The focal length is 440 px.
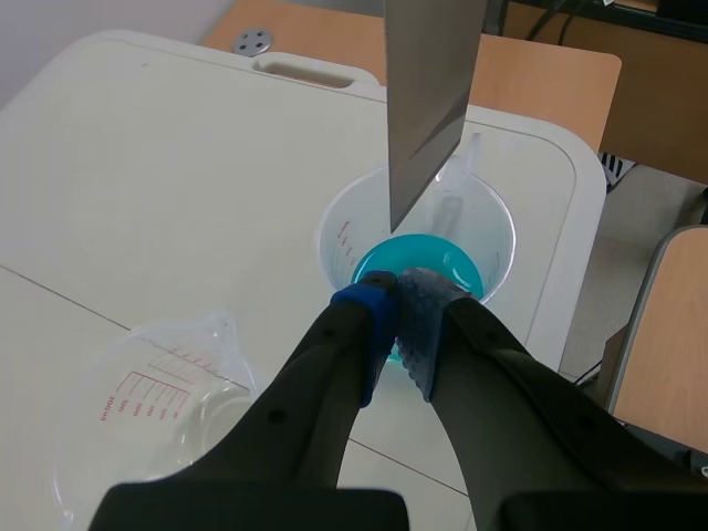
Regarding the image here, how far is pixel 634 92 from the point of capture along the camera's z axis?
80.7cm

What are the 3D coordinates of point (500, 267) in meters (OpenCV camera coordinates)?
(0.068, -0.003, 0.208)

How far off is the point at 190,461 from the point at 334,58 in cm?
68.1

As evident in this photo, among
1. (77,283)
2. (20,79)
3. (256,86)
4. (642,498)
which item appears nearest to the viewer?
(642,498)

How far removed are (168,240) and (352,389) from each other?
28.6 cm

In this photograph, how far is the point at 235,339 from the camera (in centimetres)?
29.2

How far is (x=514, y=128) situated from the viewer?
0.338 m

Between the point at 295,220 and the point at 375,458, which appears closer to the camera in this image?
the point at 375,458

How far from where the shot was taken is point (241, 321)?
0.298m

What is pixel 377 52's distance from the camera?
2.388 feet

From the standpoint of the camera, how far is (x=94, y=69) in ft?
1.476

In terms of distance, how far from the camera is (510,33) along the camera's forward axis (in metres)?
0.816

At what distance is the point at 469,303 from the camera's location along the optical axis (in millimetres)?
103

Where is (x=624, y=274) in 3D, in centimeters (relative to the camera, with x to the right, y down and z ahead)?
(74.0, 0.2, 120.0)

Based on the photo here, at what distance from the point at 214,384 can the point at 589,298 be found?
1.161 metres

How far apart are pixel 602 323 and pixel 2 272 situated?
48.76 inches

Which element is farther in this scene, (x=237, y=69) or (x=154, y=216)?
(x=237, y=69)

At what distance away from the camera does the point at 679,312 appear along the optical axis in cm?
46.8

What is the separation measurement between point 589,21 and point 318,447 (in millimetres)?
910

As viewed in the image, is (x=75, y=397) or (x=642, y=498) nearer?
(x=642, y=498)

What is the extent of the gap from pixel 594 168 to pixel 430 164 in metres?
0.225

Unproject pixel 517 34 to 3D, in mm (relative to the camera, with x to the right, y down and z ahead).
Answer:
(300, -452, 813)

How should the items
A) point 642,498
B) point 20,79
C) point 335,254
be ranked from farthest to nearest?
point 20,79, point 335,254, point 642,498
